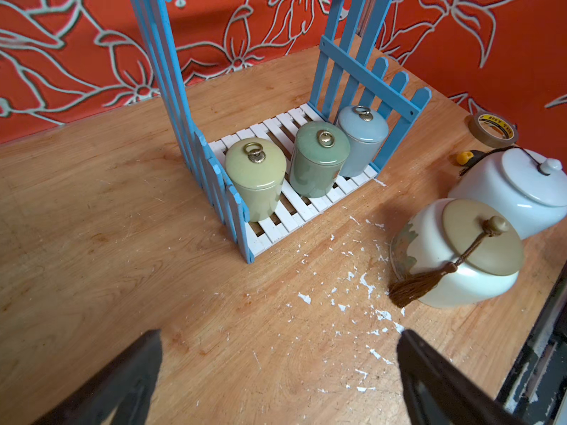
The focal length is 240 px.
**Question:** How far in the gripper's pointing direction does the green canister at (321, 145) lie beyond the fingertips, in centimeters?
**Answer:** Approximately 26.5 centimeters.

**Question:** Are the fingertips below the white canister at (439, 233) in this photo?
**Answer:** Yes.

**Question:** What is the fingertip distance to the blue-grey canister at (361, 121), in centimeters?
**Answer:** Approximately 34.0 centimeters.

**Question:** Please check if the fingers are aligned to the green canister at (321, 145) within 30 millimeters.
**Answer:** No.

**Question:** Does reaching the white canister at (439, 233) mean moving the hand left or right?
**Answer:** Right.

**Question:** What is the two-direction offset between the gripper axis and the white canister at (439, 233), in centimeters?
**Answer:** 20.2 centimeters to the right / 7.5 centimeters down.

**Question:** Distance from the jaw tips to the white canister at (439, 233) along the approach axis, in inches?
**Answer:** Approximately 7.4 inches.

